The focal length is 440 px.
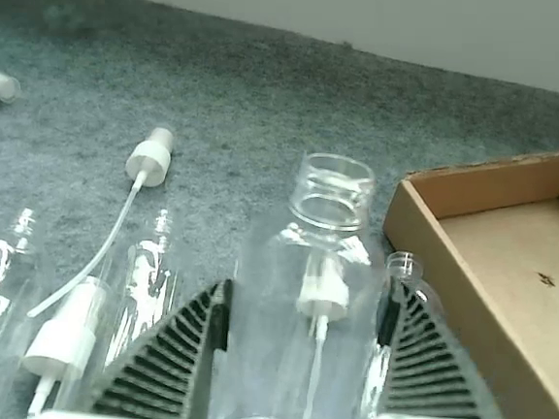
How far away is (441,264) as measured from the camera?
0.215m

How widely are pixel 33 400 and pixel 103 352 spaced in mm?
31

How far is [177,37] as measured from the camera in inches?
15.63

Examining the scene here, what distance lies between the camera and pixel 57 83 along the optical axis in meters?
0.326

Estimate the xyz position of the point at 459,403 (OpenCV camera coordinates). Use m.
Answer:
(0.033, 0.036, 0.081)

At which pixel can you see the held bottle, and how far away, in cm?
[276,266], 12.3 cm

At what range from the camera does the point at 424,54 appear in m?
0.420

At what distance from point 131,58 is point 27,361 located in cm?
26.2

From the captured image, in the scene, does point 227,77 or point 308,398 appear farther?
point 227,77

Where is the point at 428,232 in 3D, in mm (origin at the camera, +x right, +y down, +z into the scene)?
(76, 12, 221)

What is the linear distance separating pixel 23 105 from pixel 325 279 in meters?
0.278

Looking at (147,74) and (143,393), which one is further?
(147,74)

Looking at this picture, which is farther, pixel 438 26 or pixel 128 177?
pixel 438 26

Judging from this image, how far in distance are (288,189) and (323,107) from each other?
10.3 centimetres

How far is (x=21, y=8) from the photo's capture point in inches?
15.57

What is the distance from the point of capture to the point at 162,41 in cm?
38.8

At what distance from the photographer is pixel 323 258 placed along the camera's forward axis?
0.123 m

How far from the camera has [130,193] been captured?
245 mm
